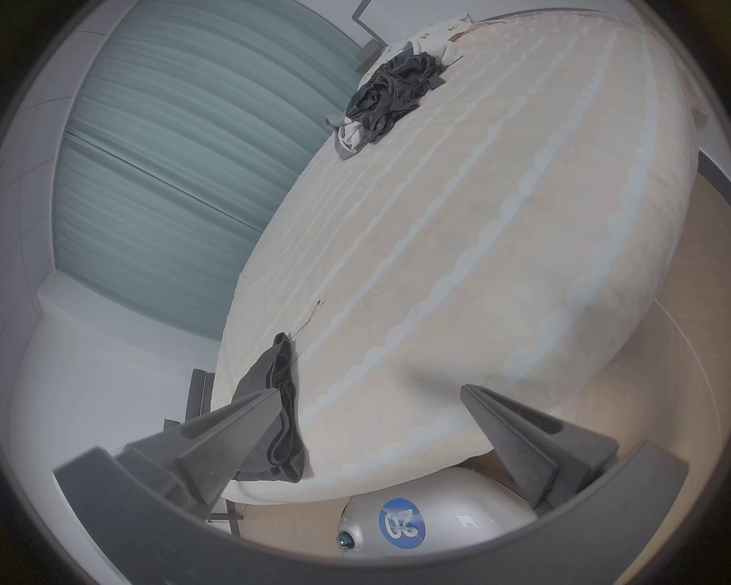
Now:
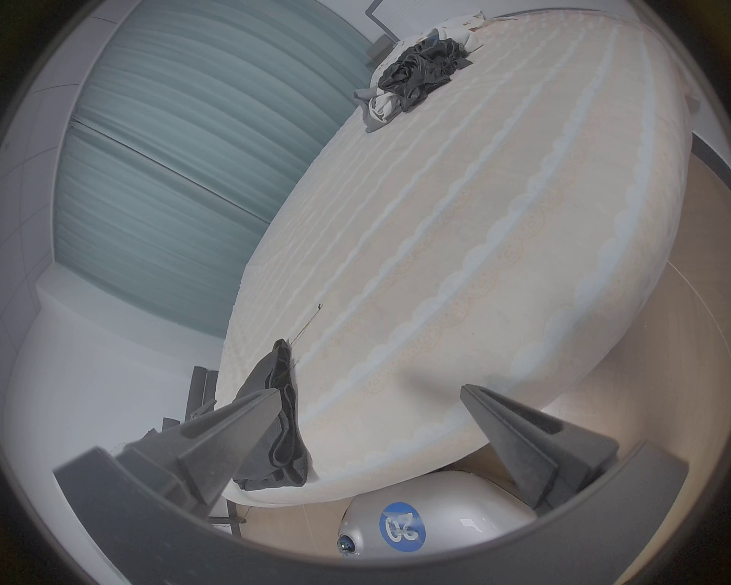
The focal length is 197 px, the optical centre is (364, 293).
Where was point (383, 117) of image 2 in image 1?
[352, 147]
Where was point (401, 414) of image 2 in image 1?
[316, 459]
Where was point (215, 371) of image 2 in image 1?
[212, 374]
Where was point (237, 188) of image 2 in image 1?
[230, 199]
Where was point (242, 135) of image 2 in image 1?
[234, 146]
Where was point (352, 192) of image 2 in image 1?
[315, 236]
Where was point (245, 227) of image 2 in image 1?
[239, 236]
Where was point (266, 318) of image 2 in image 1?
[249, 344]
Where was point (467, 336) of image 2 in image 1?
[353, 422]
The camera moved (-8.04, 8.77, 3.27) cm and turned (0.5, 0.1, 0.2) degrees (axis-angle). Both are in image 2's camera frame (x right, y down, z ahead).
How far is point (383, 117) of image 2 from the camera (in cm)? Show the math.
Same point in image 1: (352, 147)
Lens distortion: too large to triangulate
Estimated depth ≈ 40.2 cm
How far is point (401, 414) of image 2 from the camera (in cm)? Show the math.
Same point in image 1: (316, 459)
Lens distortion: too large to triangulate
Estimated depth ≈ 13.7 cm
